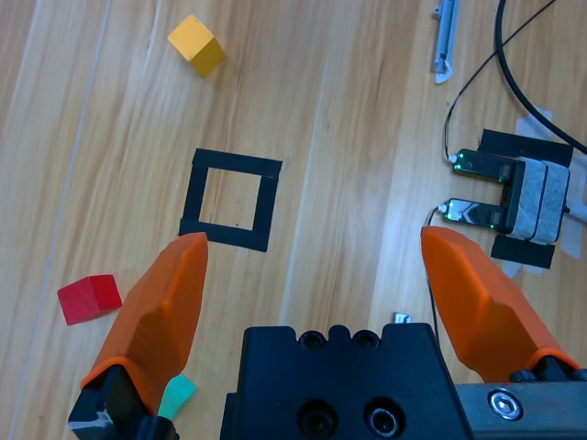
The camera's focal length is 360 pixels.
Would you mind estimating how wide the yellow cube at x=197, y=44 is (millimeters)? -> 39 millimeters.
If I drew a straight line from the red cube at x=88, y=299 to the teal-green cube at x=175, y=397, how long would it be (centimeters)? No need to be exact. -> 14 centimeters.
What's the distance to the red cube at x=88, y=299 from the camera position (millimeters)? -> 373 millimeters.
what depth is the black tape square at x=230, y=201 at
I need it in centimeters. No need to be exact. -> 40 centimeters.
